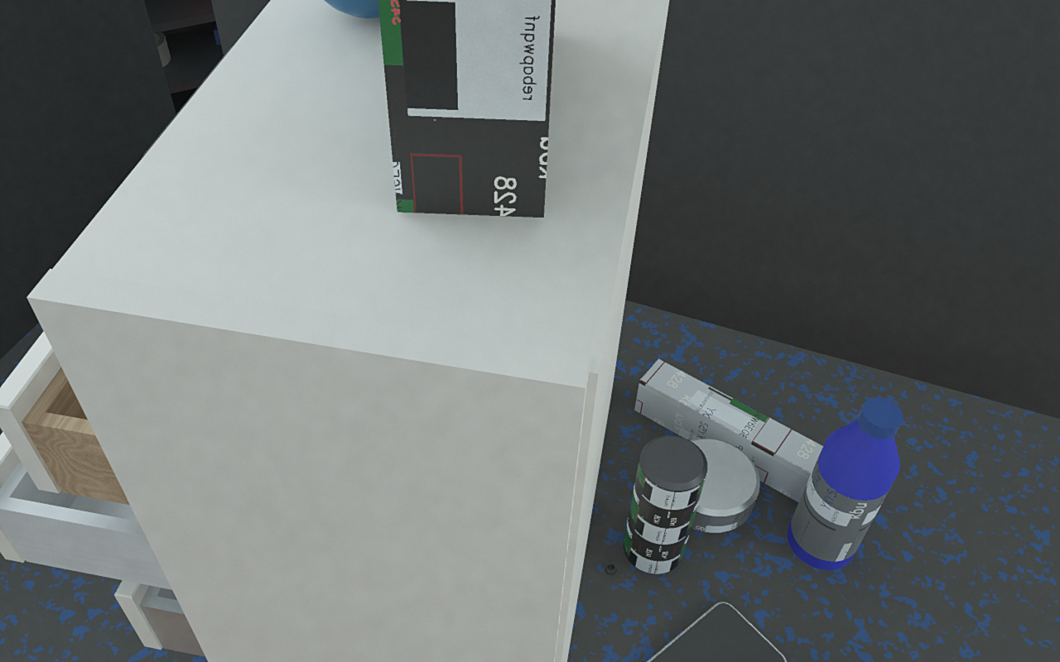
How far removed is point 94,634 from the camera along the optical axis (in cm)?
75.1

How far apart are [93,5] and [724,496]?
78.2cm

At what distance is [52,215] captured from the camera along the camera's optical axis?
3.163 feet

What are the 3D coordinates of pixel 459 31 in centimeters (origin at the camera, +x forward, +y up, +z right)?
(32.6, 10.5, -2.5)

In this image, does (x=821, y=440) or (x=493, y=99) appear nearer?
(x=493, y=99)

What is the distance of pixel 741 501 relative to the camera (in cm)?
81.7

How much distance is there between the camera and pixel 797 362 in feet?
3.224

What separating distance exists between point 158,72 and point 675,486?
29.85 inches

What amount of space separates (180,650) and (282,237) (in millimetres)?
388

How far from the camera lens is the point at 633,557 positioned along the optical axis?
0.797 metres

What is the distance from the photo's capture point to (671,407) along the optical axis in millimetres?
892

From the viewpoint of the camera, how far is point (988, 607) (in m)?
0.793

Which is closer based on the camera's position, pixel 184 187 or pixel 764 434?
pixel 184 187

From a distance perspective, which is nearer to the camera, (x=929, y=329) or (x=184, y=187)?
(x=184, y=187)

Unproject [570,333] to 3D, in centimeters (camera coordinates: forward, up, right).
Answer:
(34.1, -0.1, 1.5)

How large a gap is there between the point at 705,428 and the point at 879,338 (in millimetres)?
374

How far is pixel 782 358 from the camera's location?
98.5 centimetres

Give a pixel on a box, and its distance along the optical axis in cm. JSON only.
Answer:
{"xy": [728, 424], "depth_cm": 86.2}
